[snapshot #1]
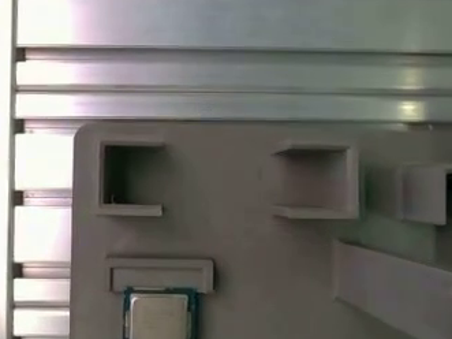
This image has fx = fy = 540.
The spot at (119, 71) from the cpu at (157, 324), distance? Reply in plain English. It comes to 14 centimeters.
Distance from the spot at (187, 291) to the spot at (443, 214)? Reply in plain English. Looks like 13 centimeters.
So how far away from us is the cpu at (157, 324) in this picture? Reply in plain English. Maybe 28 centimeters.
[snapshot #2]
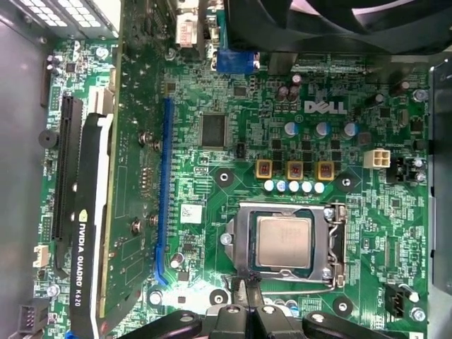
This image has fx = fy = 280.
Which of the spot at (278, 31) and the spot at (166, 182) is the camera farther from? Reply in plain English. The spot at (166, 182) is further away.
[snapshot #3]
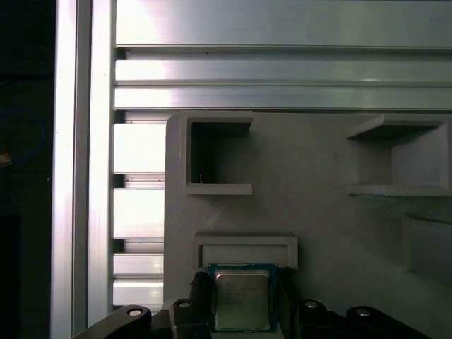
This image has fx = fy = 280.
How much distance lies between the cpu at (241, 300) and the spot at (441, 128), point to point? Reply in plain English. It's about 13 centimeters.
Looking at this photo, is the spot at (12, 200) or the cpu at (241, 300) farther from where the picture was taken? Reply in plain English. Probably the spot at (12, 200).
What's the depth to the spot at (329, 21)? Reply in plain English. The camera is 18 centimeters from the spot at (329, 21).
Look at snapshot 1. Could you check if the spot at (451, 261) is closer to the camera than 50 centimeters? yes
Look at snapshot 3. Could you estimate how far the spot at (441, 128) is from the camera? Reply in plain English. 13 centimeters, roughly.
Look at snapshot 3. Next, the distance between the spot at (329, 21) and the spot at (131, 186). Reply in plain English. roughly 16 centimeters
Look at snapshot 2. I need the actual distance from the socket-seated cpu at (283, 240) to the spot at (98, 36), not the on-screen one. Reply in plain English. Just about 18 centimeters.
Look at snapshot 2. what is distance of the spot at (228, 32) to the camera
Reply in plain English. Its depth is about 11 centimeters.
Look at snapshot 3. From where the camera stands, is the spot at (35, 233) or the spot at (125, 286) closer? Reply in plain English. Closer: the spot at (125, 286)
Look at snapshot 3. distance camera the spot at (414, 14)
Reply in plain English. Depth: 18 centimeters.
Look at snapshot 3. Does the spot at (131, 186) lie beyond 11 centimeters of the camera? yes
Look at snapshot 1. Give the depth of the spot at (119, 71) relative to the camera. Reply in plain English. Roughly 30 centimeters.
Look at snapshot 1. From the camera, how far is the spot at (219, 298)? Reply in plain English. Somewhere near 30 centimeters.
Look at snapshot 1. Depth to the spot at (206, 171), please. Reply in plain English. Roughly 30 centimeters from the viewpoint.
